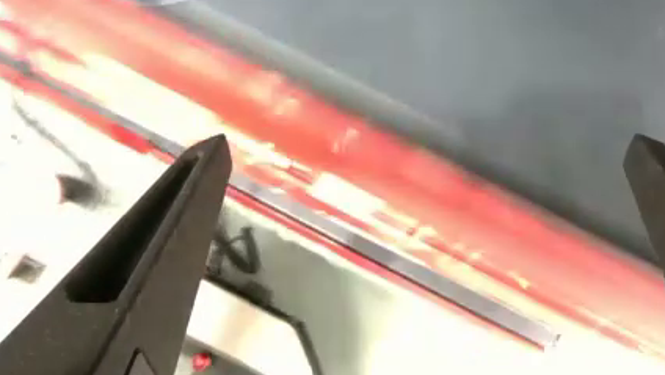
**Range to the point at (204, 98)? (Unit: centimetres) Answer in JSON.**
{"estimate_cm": 20.3}

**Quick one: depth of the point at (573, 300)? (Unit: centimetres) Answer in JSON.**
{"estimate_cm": 19.0}

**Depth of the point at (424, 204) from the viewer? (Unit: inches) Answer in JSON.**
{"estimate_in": 7.4}

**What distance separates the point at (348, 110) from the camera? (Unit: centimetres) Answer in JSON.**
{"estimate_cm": 18.7}

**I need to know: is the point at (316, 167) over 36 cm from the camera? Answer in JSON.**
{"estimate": false}

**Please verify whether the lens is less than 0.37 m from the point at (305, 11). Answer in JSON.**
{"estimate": true}

